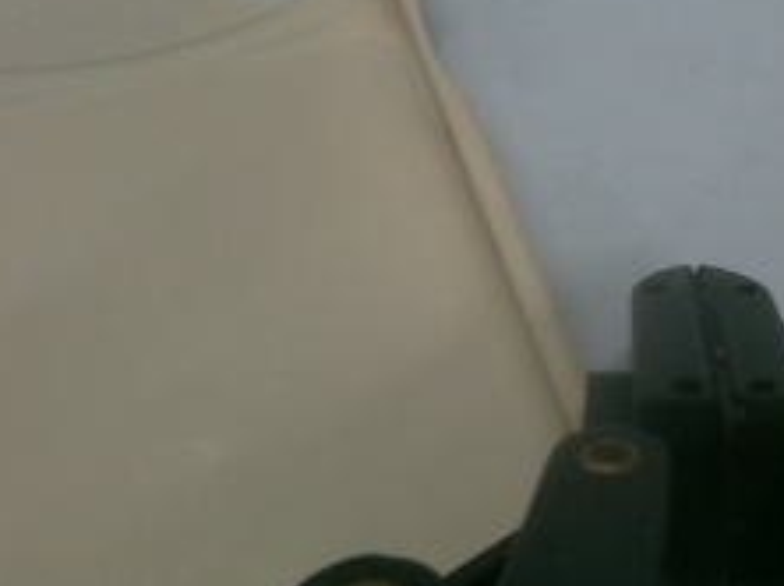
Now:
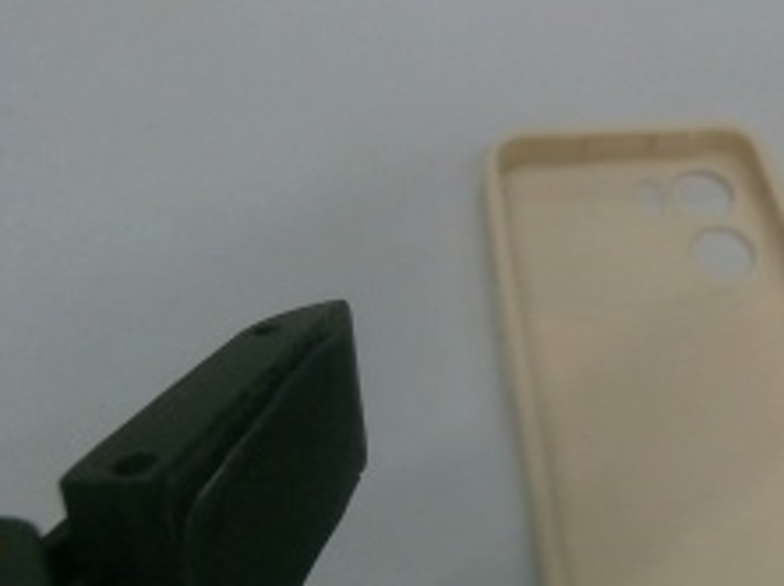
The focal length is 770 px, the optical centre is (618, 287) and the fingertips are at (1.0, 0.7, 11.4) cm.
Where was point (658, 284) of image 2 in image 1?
[144, 16]
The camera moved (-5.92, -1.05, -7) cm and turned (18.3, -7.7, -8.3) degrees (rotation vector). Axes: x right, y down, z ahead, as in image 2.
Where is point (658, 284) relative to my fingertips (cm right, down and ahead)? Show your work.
In image 1: (144, 16)
Lens distortion: small
Corrected for the turn = (144, 16) rotated by (-18.3, 7.7, 8.3) degrees = (323, 231)
Shift in x = 323 − 658 = -335 px
Pixels from centre = 323 − 618 = -295 px
Depth = (focal length × move right − pixels from centre × move ahead) ÷ shift = (770 × (-5.92) − (-295) × (-7)) ÷ (-335) = (-4558.4 − 2065) ÷ (-335) = -6623.4 ÷ (-335) = 19.8 cm
Right of the camera = (x − centre x) × depth ÷ focal length = (658 − 618) × 19.8 ÷ 770 = 1.0 cm
Down from the camera = (y − centre y) × depth ÷ focal length = (284 − 287) × 19.8 ÷ 770 = -0.1 cm
Offset = (right, down, depth) − fingertips = (1.0, -0.1, 19.8) − (1.0, 0.7, 11.4) = (0.0, -0.8, 8.4) cm
Between the fingers? no
